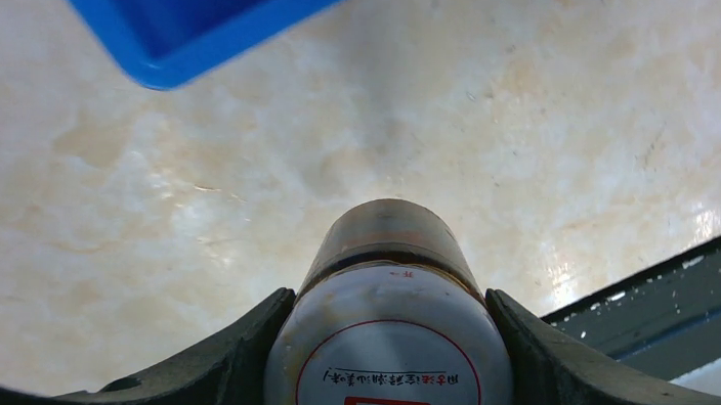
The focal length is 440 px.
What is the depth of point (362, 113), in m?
0.247
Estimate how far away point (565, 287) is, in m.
0.329
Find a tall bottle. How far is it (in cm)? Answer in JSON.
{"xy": [390, 376], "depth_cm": 10.0}
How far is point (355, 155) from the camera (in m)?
0.257
